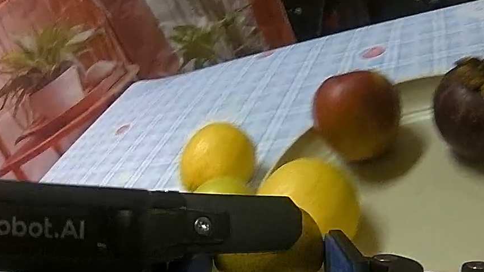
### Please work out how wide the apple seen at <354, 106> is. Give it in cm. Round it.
Best guess: 6cm.

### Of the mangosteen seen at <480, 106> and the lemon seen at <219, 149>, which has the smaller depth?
The mangosteen, by the look of it.

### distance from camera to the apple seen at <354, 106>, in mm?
About 247mm.

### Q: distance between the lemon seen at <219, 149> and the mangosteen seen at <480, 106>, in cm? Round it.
~18cm

